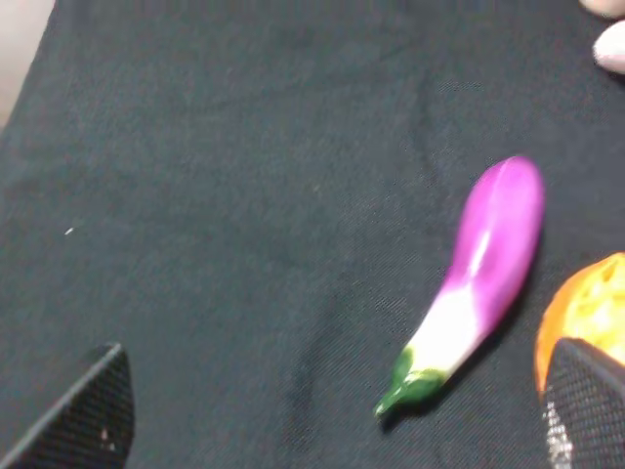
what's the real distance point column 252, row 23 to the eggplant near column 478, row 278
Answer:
29.0 centimeters or so.
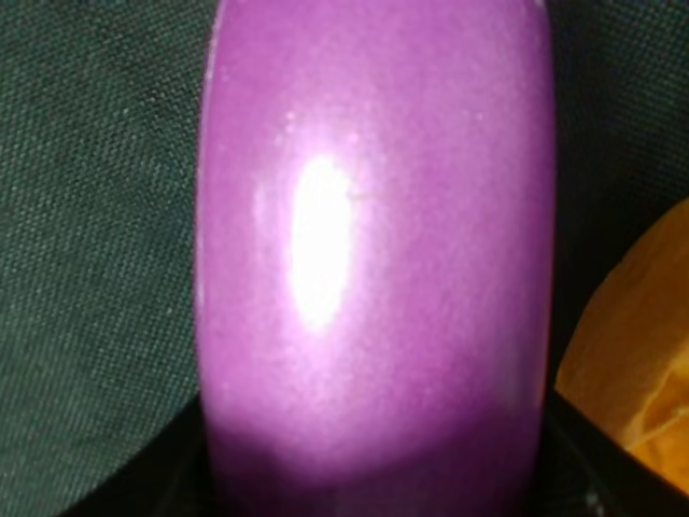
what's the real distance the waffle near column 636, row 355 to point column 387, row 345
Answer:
8.7 centimeters or so.
